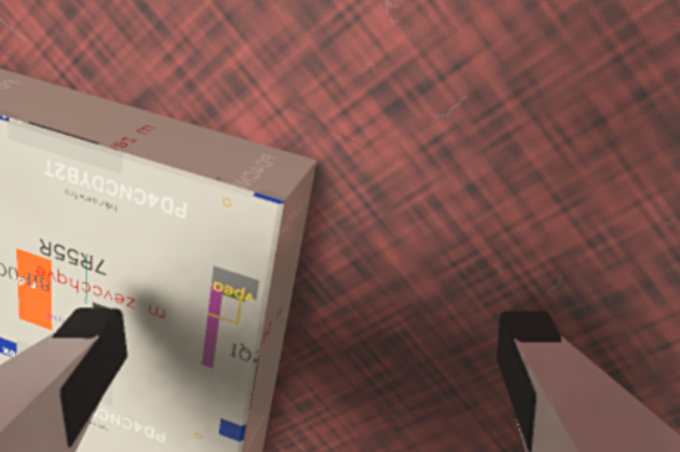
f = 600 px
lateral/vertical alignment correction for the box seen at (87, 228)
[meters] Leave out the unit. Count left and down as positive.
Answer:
[+0.047, -0.015]
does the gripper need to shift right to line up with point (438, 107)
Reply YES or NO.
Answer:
YES
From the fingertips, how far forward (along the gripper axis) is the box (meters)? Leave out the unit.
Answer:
0.014
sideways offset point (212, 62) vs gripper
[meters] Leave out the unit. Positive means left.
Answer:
+0.022
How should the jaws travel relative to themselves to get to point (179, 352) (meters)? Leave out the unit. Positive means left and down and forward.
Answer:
[+0.030, +0.013, +0.013]
